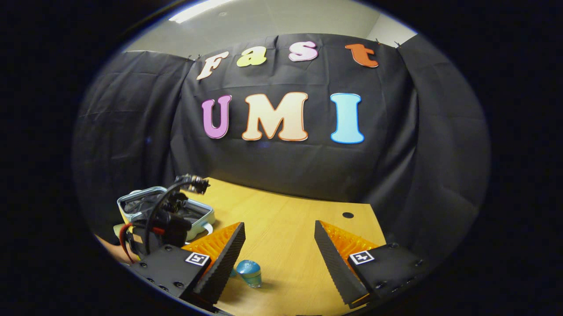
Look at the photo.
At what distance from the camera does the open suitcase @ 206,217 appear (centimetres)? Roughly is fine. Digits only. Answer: 42
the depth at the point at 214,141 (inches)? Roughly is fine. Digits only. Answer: 34
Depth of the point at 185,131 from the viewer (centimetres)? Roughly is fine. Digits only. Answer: 94
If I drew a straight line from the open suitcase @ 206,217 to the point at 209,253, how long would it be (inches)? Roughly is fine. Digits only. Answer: 17
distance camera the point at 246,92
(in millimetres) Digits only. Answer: 773
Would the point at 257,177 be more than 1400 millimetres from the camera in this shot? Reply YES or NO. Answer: NO
